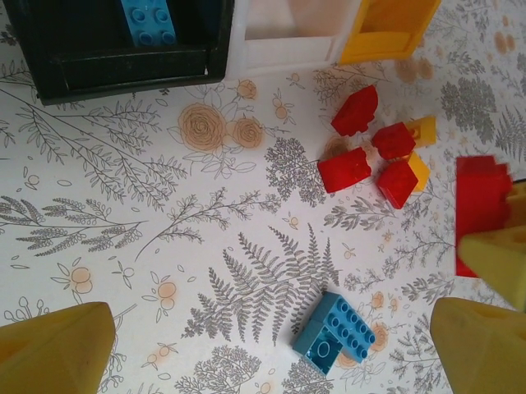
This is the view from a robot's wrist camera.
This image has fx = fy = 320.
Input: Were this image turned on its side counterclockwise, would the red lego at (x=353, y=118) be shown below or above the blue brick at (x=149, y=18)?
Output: Above.
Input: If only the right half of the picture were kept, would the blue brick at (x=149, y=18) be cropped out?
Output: Yes.
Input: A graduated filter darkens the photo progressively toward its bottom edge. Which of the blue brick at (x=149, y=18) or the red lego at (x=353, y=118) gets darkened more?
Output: The red lego.
